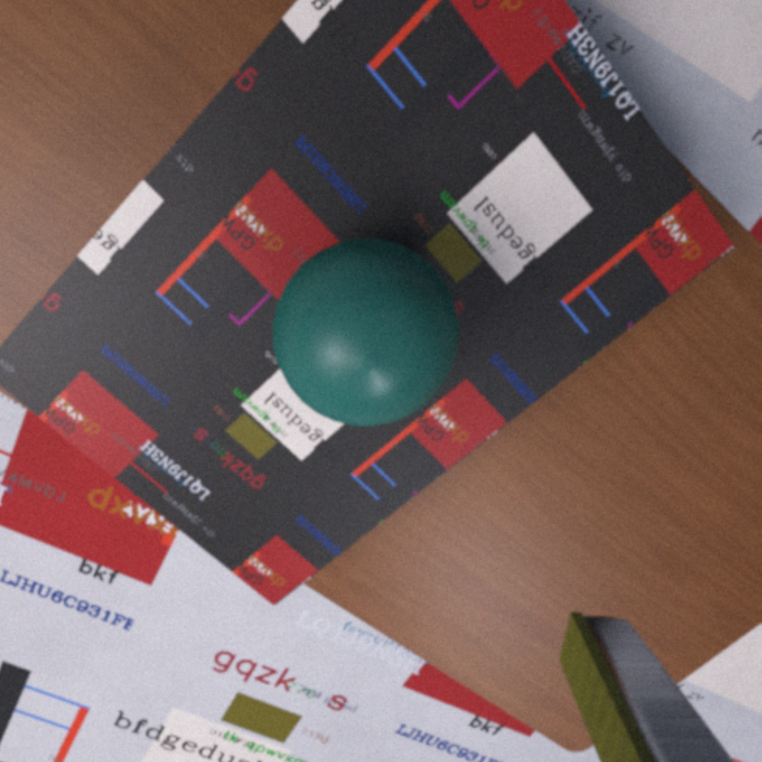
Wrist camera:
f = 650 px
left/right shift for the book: right 0.7 cm
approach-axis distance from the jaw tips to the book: 15.0 cm
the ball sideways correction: right 2.0 cm
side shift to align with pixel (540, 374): right 8.7 cm
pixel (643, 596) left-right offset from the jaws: right 16.3 cm
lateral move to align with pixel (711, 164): right 14.8 cm
